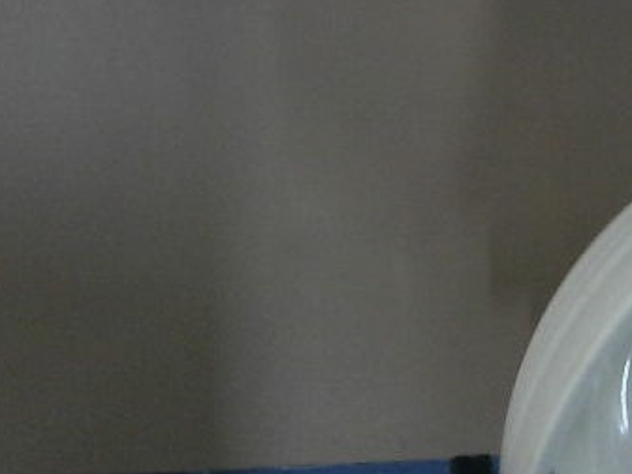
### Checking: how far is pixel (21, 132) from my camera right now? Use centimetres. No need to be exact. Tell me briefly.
It's about 19 centimeters away.

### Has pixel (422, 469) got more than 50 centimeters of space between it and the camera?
no

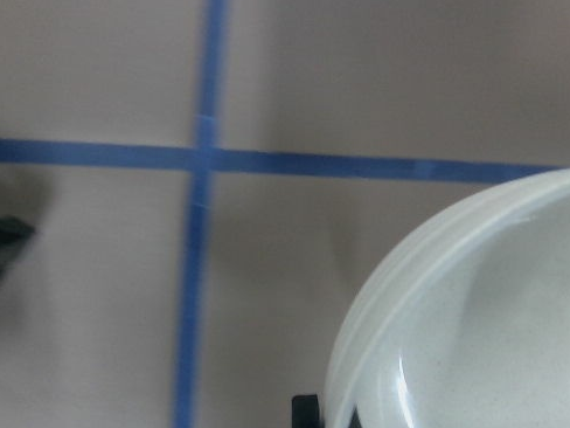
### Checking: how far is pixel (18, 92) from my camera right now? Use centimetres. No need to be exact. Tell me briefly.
It's about 22 centimeters away.

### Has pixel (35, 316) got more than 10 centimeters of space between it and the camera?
yes

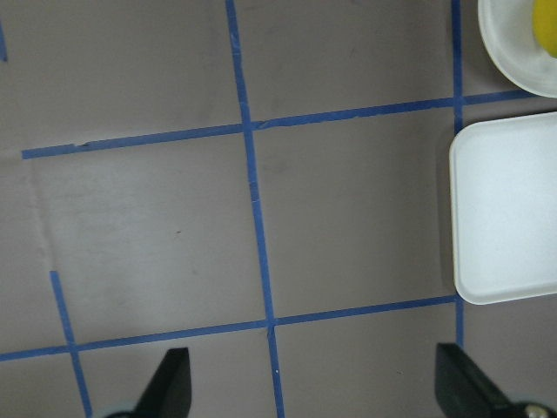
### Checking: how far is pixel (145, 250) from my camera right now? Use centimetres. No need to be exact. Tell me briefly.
It's about 48 centimeters away.

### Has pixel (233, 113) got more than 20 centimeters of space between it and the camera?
yes

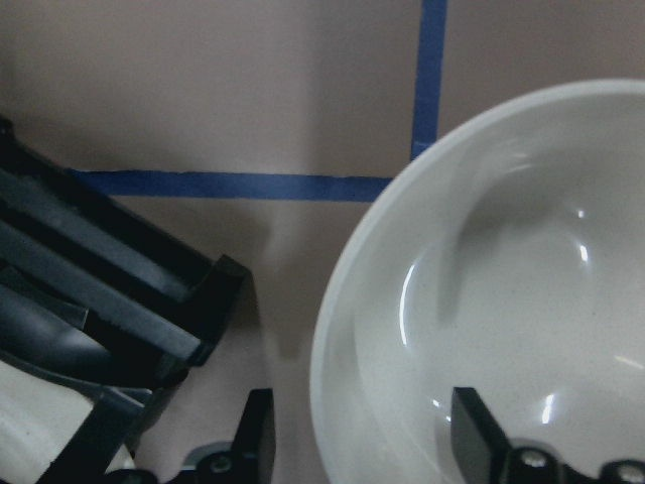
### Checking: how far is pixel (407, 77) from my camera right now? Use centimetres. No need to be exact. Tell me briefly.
It's about 18 centimeters away.

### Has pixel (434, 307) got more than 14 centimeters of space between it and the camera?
yes

